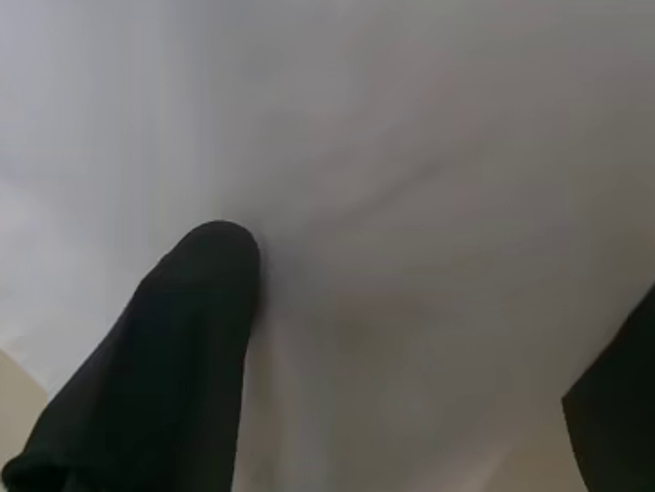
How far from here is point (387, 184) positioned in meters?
0.088

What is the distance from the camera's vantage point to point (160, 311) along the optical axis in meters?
0.073

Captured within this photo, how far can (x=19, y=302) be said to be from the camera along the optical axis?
0.132 metres

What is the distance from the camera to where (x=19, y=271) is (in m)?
0.131

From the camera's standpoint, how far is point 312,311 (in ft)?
0.312

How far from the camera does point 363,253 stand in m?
0.091

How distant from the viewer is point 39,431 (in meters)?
0.069

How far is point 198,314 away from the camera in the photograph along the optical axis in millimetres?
73

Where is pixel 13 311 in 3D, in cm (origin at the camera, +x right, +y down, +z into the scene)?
(-5.8, 1.2, 13.4)

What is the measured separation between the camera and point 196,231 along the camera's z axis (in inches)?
3.47
